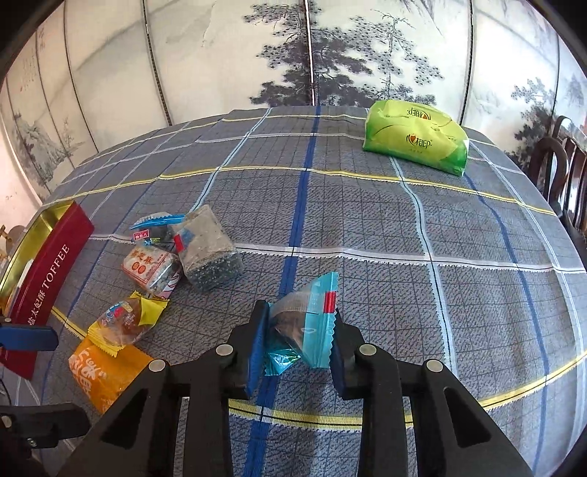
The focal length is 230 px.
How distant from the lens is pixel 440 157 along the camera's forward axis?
0.685 feet

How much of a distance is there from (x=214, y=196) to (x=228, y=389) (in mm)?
190

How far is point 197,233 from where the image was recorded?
0.143 meters

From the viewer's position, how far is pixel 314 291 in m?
0.099

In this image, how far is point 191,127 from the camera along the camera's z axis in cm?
41.0

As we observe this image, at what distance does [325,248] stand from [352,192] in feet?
0.240

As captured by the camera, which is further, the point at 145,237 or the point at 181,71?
the point at 181,71

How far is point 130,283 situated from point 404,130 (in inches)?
12.48

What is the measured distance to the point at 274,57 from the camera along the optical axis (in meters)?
0.428

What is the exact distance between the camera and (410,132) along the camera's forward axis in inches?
8.26

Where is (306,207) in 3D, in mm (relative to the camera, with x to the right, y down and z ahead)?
(10, -35, 190)

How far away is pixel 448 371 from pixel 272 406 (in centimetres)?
8.5

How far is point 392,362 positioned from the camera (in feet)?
0.222

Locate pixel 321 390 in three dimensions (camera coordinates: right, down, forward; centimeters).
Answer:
(1.4, 7.2, 9.8)

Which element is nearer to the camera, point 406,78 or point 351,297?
point 351,297

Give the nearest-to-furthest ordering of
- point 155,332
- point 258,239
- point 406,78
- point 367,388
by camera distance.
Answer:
point 367,388, point 155,332, point 258,239, point 406,78

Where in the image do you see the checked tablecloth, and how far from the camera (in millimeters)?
(367, 228), 171 millimeters

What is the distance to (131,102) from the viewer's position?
0.529 m
